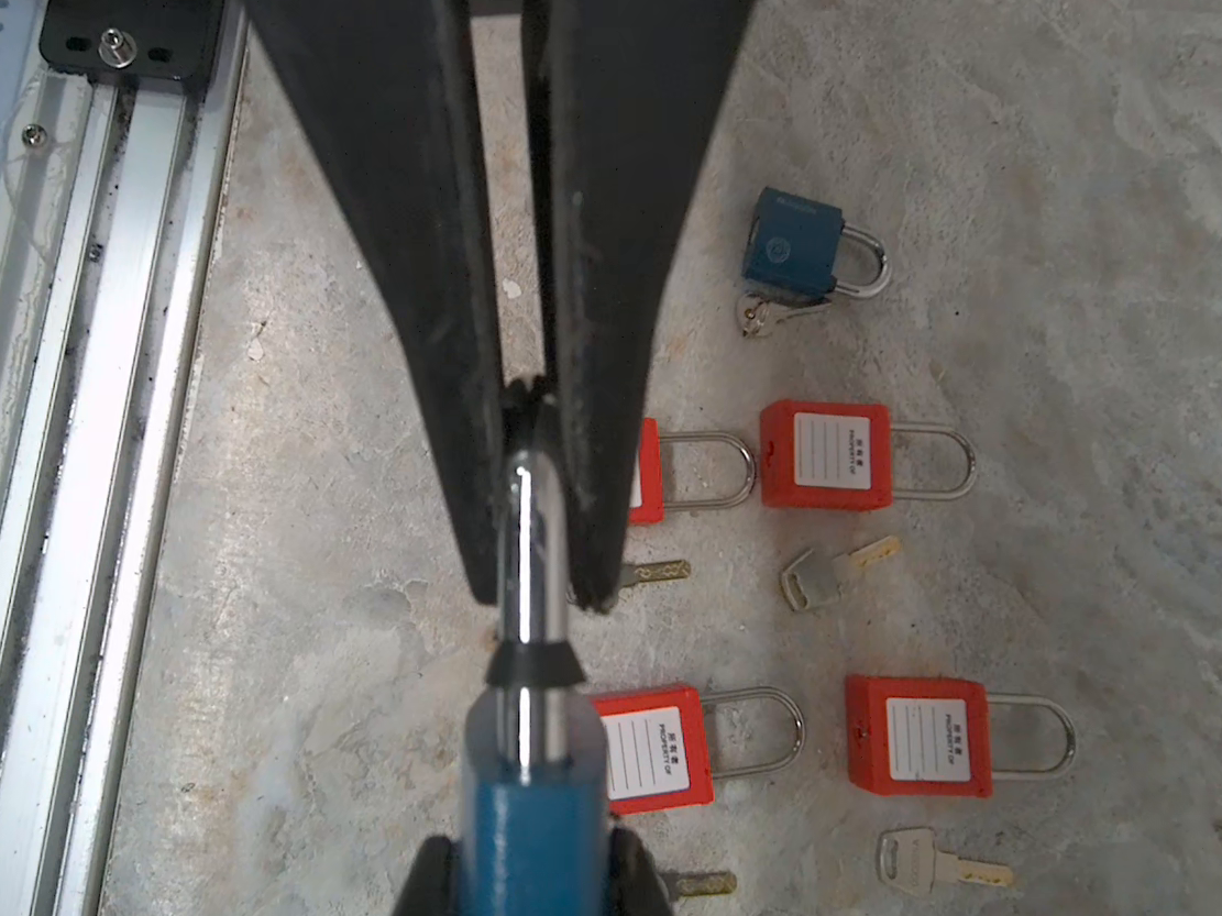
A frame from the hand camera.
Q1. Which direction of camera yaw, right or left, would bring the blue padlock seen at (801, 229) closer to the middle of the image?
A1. right

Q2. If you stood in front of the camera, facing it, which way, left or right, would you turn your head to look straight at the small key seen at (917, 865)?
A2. left

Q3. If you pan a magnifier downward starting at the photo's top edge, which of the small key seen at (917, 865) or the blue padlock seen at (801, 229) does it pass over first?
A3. the blue padlock

